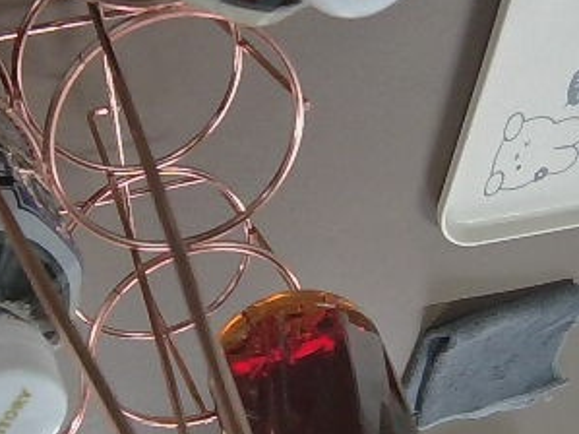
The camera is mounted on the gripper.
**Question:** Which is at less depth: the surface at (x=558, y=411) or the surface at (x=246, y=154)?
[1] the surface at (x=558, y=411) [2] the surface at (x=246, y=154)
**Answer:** 2

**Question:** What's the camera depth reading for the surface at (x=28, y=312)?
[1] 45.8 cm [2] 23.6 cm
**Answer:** 2

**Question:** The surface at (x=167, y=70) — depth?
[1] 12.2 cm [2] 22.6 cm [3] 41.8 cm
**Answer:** 3

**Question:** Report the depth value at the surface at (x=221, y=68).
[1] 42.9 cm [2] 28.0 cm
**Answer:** 1

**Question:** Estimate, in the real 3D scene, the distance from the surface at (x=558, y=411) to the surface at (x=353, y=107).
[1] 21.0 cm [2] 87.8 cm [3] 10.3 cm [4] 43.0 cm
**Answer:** 4

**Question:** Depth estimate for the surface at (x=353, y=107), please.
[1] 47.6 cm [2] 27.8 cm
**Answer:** 1

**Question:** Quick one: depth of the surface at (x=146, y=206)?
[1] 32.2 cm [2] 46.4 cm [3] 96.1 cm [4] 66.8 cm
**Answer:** 2

